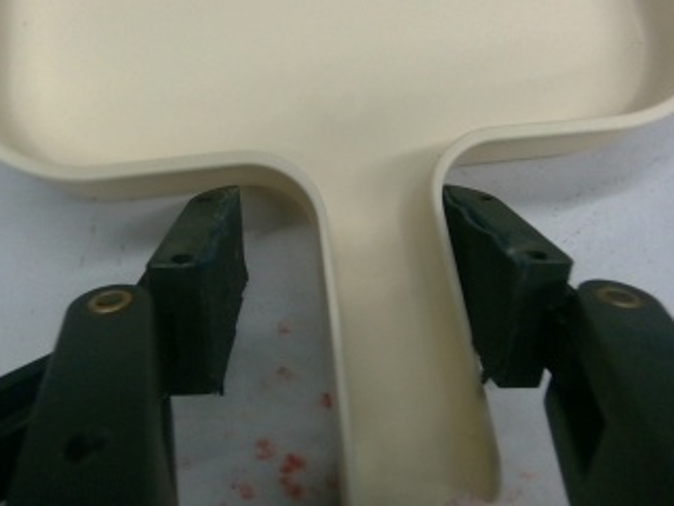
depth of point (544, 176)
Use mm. Roughly 118 millimeters.
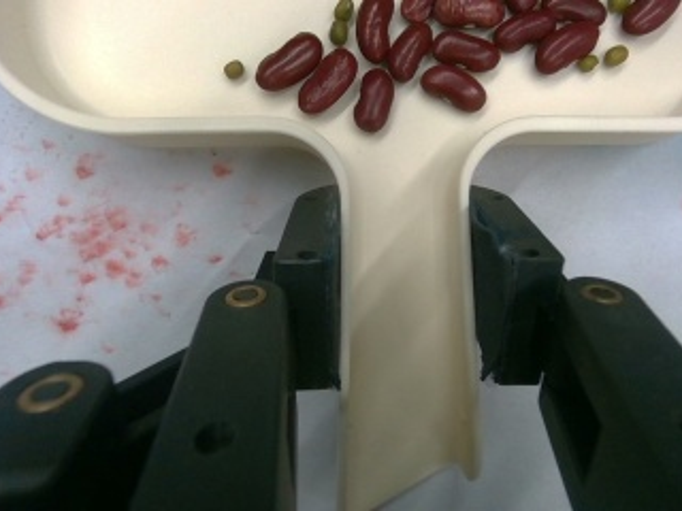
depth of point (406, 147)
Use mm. Roughly 100 millimeters.
